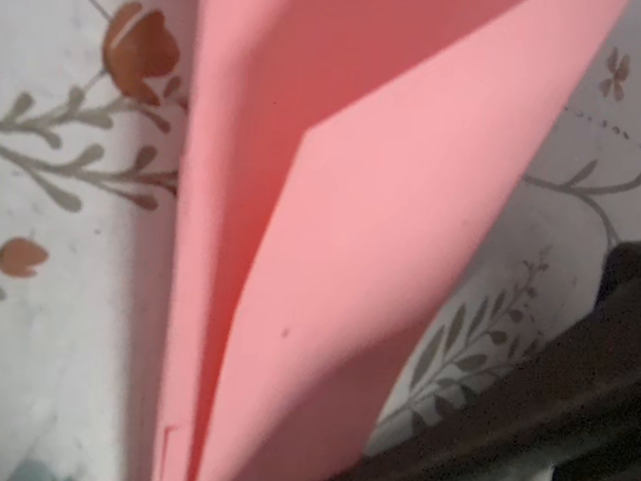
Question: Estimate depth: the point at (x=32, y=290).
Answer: 77 millimetres

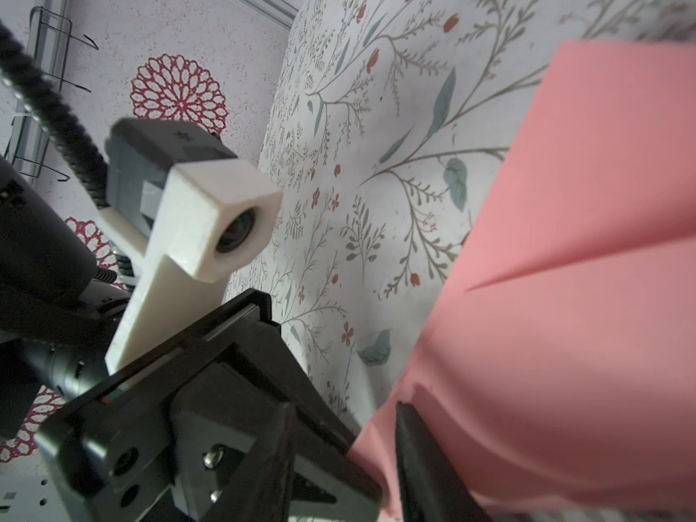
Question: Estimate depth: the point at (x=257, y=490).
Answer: 62 millimetres

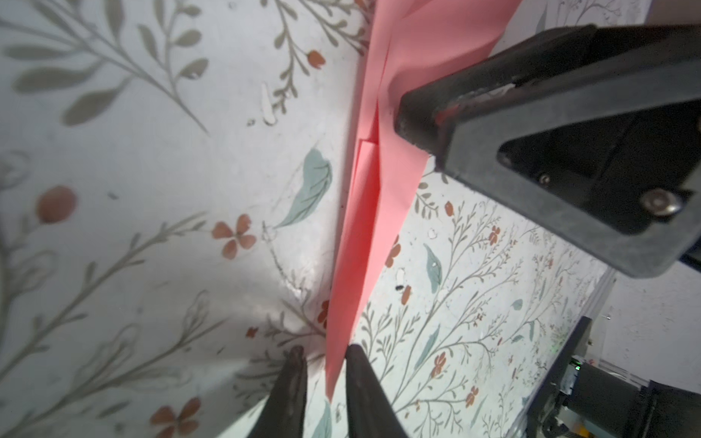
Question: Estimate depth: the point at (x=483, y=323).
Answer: 201 millimetres

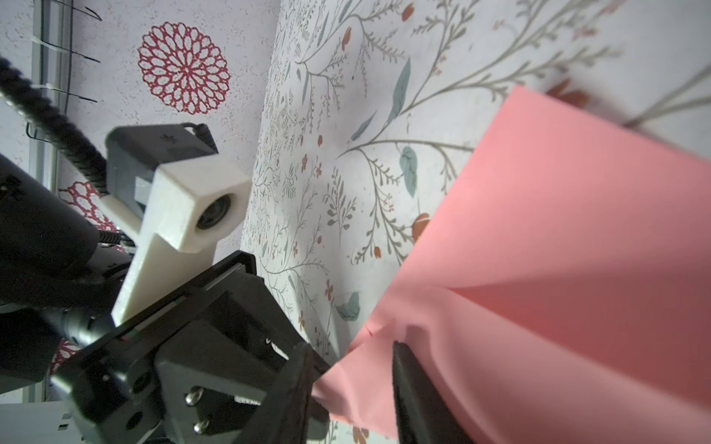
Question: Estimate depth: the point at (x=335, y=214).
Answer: 170 millimetres

